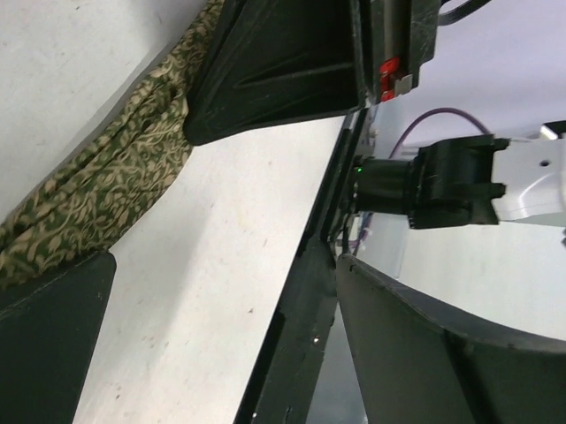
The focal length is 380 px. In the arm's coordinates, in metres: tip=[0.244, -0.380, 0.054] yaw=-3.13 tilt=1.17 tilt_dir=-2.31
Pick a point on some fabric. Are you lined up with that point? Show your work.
Fabric: at (81, 209)
Spot straight below the gripper: (136, 245)
Error right in the image ≈ -0.033 m
Error up in the image ≈ 0.020 m
Image right, in the arm's axes = (cos(yaw), sin(yaw)) = (cos(-3.13), sin(-3.13)) = (-1.000, -0.012)
Image up, in the arm's axes = (-sin(yaw), cos(yaw)) = (0.012, -1.000)
Move = error right × image right + error up × image up = -0.033 × (-1.000, -0.012) + 0.020 × (0.012, -1.000) = (0.033, -0.020) m
Target = tip + move = (0.244, -0.380) + (0.033, -0.020) = (0.277, -0.400) m
Length of the move = √(0.033² + (-0.020)²) = 0.039 m
Lined up (within 0.02 m)? 0.039 ≥ 0.02, so no
